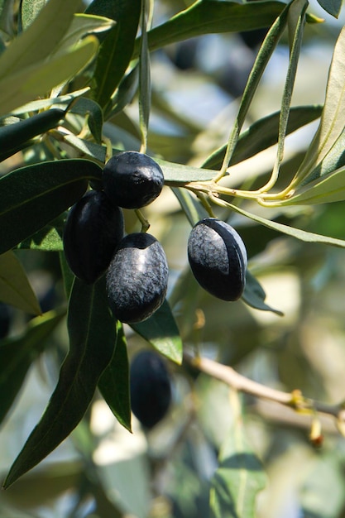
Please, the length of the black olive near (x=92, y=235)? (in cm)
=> 2.1 cm.
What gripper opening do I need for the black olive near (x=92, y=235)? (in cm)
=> 1.3 cm.
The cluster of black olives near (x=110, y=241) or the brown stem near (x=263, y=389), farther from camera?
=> The brown stem.
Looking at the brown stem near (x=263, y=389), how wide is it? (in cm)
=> 0.5 cm.
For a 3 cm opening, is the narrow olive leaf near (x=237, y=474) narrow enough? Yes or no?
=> Yes.
